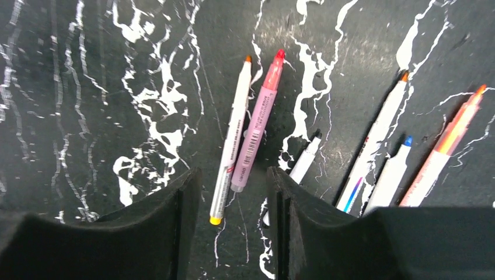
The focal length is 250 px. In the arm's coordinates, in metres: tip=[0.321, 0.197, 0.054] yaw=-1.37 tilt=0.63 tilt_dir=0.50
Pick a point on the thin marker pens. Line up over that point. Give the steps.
Thin marker pens: pixel (257, 137)
Spot straight below the gripper: (244, 153)
Gap right in the image ≈ 0.007 m
Gap up in the image ≈ 0.012 m
Image right, in the arm's axes = (cos(yaw), sin(yaw)) = (cos(-1.37), sin(-1.37)) = (0.199, -0.980)
Image up, in the arm's axes = (-sin(yaw), cos(yaw)) = (0.980, 0.199)
Move = gap right × image right + gap up × image up = 0.007 × (0.199, -0.980) + 0.012 × (0.980, 0.199) = (0.013, -0.004) m
Goal = tip + move = (0.321, 0.197) + (0.013, -0.004) = (0.334, 0.193) m
Length of the move = √(0.013² + (-0.004)²) = 0.014 m
Already lined up (within 0.02 m)? 0.014 < 0.02, so yes
